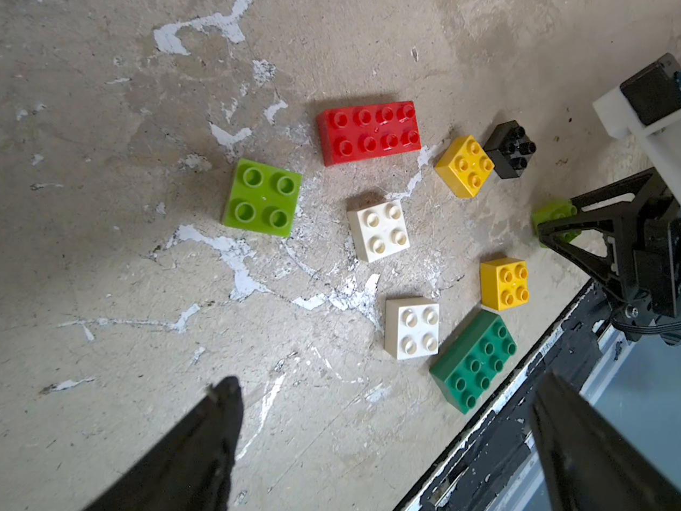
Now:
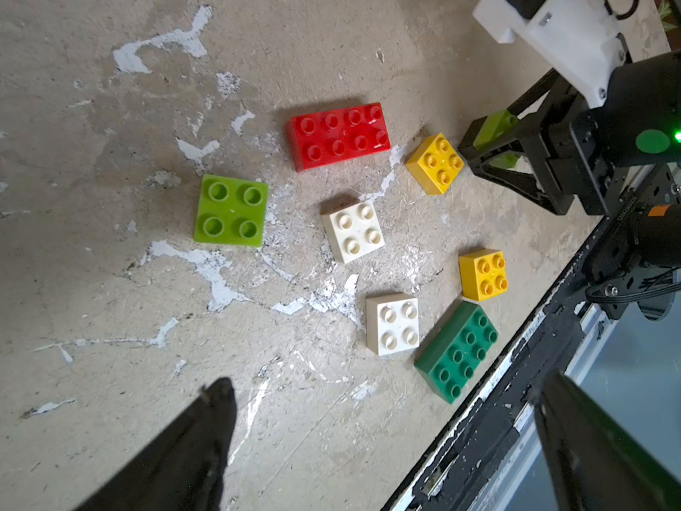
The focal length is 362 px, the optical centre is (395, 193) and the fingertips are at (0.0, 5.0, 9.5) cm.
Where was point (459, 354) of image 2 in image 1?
[476, 364]
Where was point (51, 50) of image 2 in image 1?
[94, 25]
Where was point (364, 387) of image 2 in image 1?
[378, 389]
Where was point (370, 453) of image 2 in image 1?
[380, 457]
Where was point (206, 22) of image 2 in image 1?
[246, 8]
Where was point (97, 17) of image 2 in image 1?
out of view
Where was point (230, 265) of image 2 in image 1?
[254, 255]
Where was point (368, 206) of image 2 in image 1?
[396, 206]
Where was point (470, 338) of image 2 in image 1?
[488, 349]
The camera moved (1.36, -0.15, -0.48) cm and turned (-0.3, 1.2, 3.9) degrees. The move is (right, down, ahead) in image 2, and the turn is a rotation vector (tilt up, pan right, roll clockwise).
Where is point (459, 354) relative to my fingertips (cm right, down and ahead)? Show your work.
In image 1: (476, 364)
Lens distortion: small
Corrected for the turn = (476, 364) rotated by (0.3, -1.2, -3.9) degrees = (479, 355)
Disparity in x = 479 - 459 = 20 px
Pixels from centre = 479 - 395 = 84 px
Depth = (focal length · move right - pixels from centre · move ahead) / disparity = (362 · 1.36 - 84 · (-0.48)) / 20 = (492.32 - (-40.32)) / 20 = 532.64 / 20 = 26.6 cm
Right of the camera ≈ 4.7 cm
Down from the camera ≈ 11.1 cm
From the fingertips = (right, down, depth) - fingertips = (4.7, 11.1, 26.6) - (0.0, 5.0, 9.5) = (4.7, 6.1, 17.1) cm
Between the fingers? no
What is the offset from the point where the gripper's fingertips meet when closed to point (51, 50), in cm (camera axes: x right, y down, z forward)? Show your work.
In image 1: (94, 25)
Lens distortion: small
Corrected for the turn = (94, 25) rotated by (0.3, -1.2, -3.9) degrees = (69, 41)
Disparity in x = 69 - 51 = 18 px
Pixels from centre = 69 - 395 = -326 px
Depth = (focal length · move right - pixels from centre · move ahead) / disparity = (362 · 1.36 - (-326) · (-0.48)) / 18 = (492.32 - 156.48) / 18 = 335.84 / 18 = 18.7 cm
Right of the camera ≈ -17.8 cm
Down from the camera ≈ -6.9 cm
From the fingertips = (right, down, depth) - fingertips = (-17.8, -6.9, 18.7) - (0.0, 5.0, 9.5) = (-17.8, -11.9, 9.2) cm
Between the fingers? no
